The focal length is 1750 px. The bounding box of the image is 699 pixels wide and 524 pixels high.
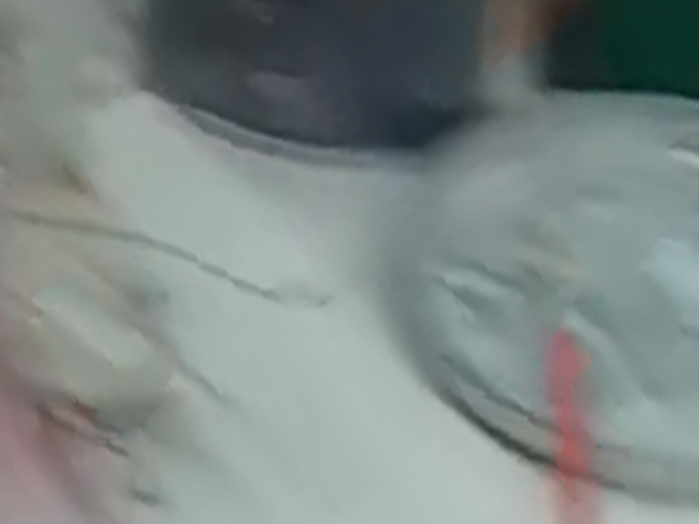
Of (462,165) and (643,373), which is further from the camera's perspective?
(462,165)

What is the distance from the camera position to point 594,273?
411 mm

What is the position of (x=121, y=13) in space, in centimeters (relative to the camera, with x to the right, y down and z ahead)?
(-5.8, -6.3, 44.2)

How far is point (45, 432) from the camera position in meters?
0.350

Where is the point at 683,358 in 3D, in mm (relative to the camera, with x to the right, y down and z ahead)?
(75, 22, 393)

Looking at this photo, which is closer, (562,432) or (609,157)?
(562,432)

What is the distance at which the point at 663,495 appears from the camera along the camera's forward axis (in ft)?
1.169

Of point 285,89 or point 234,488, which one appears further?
point 285,89

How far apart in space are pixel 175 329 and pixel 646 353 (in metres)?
0.109

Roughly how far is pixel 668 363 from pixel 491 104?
0.085 metres

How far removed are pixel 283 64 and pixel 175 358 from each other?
0.350ft

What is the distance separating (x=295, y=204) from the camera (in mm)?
430

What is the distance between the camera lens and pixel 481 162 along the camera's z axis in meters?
0.435

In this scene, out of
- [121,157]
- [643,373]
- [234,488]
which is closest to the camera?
[234,488]

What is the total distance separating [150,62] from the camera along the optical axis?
44.9cm

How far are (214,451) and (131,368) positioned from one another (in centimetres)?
2.3

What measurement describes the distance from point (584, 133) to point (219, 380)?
13.2 centimetres

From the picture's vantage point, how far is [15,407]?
0.350 metres

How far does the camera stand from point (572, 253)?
16.36 inches

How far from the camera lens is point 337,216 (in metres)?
0.428

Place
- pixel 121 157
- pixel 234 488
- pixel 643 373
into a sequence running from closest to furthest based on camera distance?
pixel 234 488 < pixel 643 373 < pixel 121 157

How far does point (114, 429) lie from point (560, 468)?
0.292 feet

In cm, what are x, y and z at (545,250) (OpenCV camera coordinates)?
(4.7, -0.3, 41.8)
